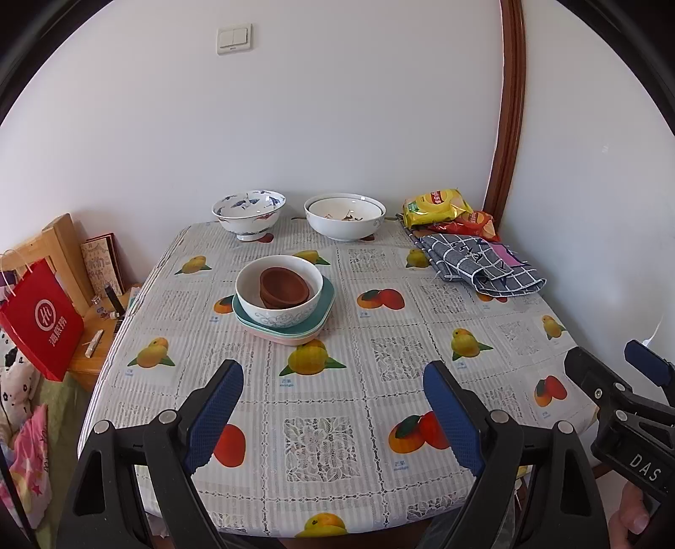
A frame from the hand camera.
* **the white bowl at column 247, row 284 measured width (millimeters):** 121
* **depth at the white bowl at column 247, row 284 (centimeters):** 36.0
